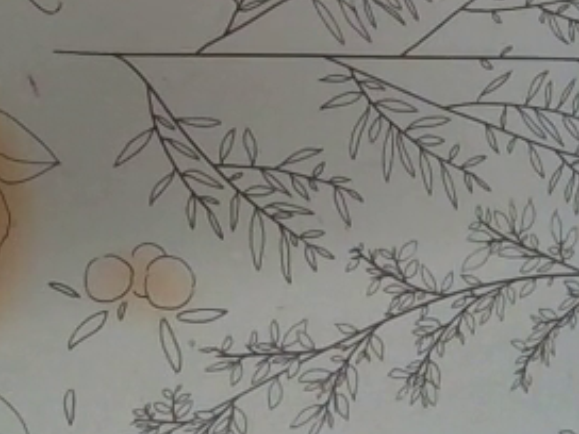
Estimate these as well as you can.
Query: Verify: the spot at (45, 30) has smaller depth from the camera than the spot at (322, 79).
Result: Yes
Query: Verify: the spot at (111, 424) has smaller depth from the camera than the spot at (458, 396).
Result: Yes
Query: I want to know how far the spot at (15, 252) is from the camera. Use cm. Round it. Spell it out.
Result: Thirteen centimetres
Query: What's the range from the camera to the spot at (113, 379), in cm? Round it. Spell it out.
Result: Fourteen centimetres
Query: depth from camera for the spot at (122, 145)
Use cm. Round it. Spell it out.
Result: Fourteen centimetres
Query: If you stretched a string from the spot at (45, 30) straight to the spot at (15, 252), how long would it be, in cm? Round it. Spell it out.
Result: Four centimetres
